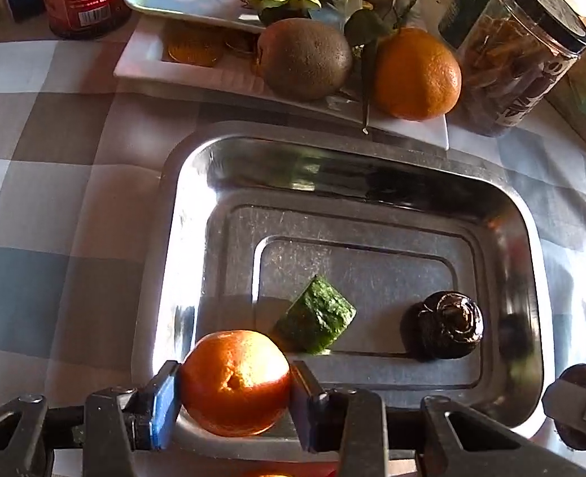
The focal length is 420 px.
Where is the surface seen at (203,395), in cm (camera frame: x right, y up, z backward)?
(-2.8, -5.0, -12.5)

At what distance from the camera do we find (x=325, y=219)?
0.882 ft

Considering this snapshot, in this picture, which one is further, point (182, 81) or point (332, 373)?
point (182, 81)

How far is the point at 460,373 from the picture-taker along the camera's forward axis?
25.0 centimetres

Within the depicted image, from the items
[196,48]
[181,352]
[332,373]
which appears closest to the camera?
[181,352]

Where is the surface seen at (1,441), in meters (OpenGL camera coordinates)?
(-0.063, -0.044, -0.068)

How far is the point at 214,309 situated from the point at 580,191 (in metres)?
0.365

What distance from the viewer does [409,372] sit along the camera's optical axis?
243mm

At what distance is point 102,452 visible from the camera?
6.5 centimetres

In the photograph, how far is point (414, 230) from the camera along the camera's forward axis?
0.926ft

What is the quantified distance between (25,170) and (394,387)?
275mm

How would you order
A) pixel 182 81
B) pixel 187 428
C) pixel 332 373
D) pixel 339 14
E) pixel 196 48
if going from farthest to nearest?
pixel 339 14, pixel 196 48, pixel 182 81, pixel 332 373, pixel 187 428

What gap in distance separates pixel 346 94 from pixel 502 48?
13.8 centimetres

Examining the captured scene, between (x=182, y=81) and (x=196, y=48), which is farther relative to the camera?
(x=196, y=48)

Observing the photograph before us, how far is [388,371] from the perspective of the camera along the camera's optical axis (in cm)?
24.0

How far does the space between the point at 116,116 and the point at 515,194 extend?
29.1 cm

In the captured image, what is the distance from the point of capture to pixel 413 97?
260 millimetres

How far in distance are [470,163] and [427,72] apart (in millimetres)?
103

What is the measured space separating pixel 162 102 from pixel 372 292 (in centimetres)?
19.2

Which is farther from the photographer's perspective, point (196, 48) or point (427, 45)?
point (196, 48)

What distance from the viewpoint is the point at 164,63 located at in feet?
0.889

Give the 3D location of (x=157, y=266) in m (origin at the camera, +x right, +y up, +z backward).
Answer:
(-0.067, -0.013, -0.201)

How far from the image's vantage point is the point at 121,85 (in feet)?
0.910
